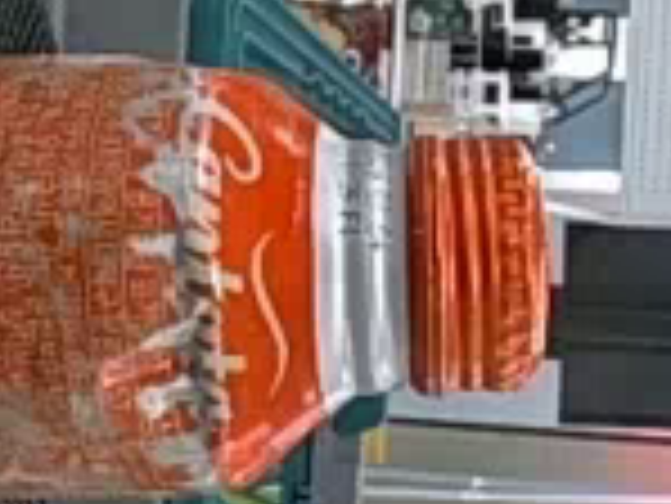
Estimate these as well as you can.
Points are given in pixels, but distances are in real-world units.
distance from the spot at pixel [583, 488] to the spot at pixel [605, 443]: 0.12 m.
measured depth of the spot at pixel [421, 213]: 0.14 m.
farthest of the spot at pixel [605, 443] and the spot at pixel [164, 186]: The spot at pixel [605, 443].
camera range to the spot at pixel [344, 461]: 0.55 m.
